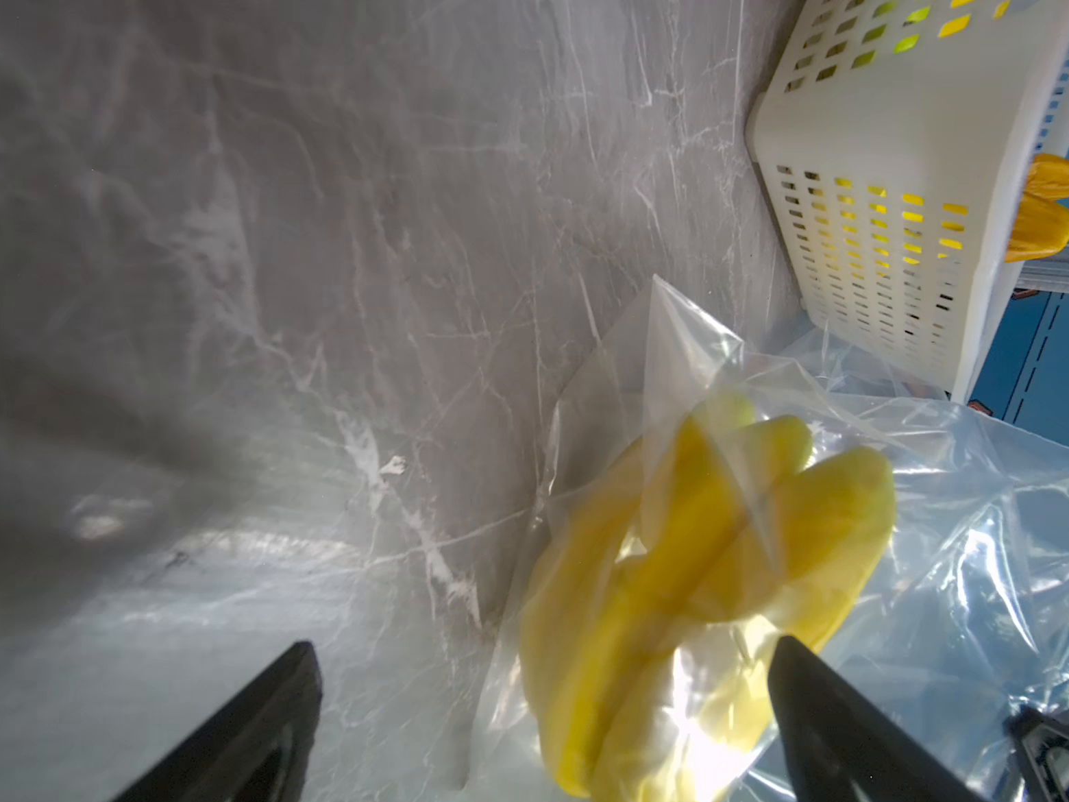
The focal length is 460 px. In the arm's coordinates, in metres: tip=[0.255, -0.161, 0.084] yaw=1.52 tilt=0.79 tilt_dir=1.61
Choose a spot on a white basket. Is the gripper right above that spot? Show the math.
White basket: pixel (903, 112)
Spot straight below the gripper: (387, 513)
Offset right in the image ≈ 0.166 m
Offset up in the image ≈ 0.108 m
Image right, in the arm's axes = (cos(yaw), sin(yaw)) = (cos(1.52), sin(1.52)) = (0.051, 0.999)
Image up, in the arm's axes = (-sin(yaw), cos(yaw)) = (-0.999, 0.051)
Move = offset right × image right + offset up × image up = 0.166 × (0.051, 0.999) + 0.108 × (-0.999, 0.051) = (-0.099, 0.171) m
Goal = tip + move = (0.255, -0.161) + (-0.099, 0.171) = (0.156, 0.010) m
Distance to move = √((-0.099)² + 0.171²) = 0.198 m
Lined up (within 0.02 m)? 0.198 ≥ 0.02, so no
